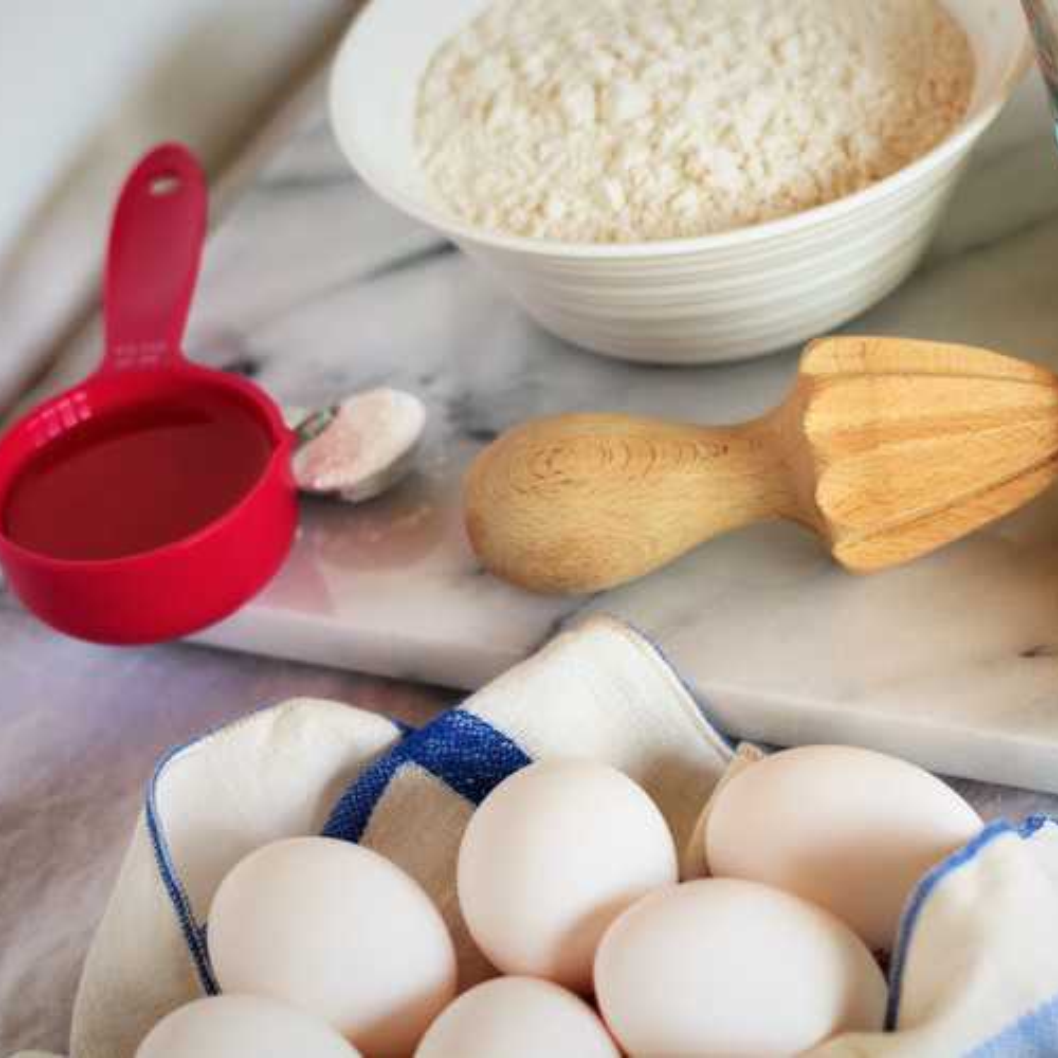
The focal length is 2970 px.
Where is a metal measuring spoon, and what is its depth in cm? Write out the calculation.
Pixel: (356, 443)
Endpoints: (295, 470), (424, 415)
Size in the image = √((424 − 295)² + (470 − 415)²) = 140 px
True size ≈ 3.4 cm
Depth = focal length × true size ÷ size in the image = 2970 × 3.4 ÷ 140 = 72.1 cm
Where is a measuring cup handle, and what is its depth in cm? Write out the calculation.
Pixel: (153, 259)
Endpoints: (134, 369), (172, 144)
Size in the image = √((172 − 134)² + (369 − 144)²) = 228 px
True size ≈ 5.8 cm
Depth = focal length × true size ÷ size in the image = 2970 × 5.8 ÷ 228 = 75.6 cm
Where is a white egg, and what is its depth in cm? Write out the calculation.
Pixel: (838, 830)
Endpoints: (707, 819), (968, 841)
Size in the image = √((968 − 707)² + (841 − 819)²) = 262 px
True size ≈ 5.1 cm
Depth = focal length × true size ÷ size in the image = 2970 × 5.1 ÷ 262 = 57.8 cm
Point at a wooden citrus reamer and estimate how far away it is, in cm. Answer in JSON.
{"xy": [796, 464], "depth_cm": 66.3}
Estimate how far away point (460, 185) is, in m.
0.72
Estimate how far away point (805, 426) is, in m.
0.65
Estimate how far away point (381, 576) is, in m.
0.71
